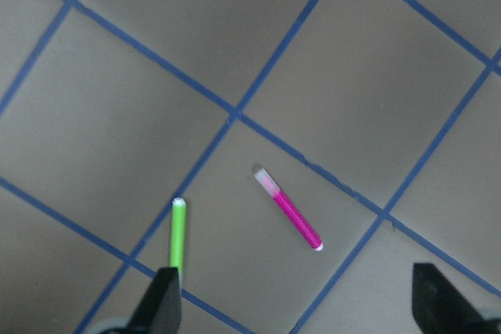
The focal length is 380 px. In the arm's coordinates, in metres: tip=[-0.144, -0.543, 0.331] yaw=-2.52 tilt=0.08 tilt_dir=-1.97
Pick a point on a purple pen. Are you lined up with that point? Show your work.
Purple pen: at (262, 176)
Going straight down, the gripper lands at: (258, 163)
Gap right in the image: about 0.003 m
Gap up in the image: about -0.016 m
Image right, in the arm's axes = (cos(yaw), sin(yaw)) = (cos(-2.52), sin(-2.52)) = (-0.813, -0.582)
Image up, in the arm's axes = (-sin(yaw), cos(yaw)) = (0.582, -0.813)
Move = gap right * image right + gap up * image up = 0.003 * (-0.813, -0.582) + (-0.016) * (0.582, -0.813) = (-0.012, 0.011) m
Target = tip + move = (-0.144, -0.543) + (-0.012, 0.011) = (-0.156, -0.532) m
Length of the move = sqrt((-0.012)^2 + 0.011^2) = 0.016 m
Lined up (within 0.02 m)? 0.016 < 0.02, so yes
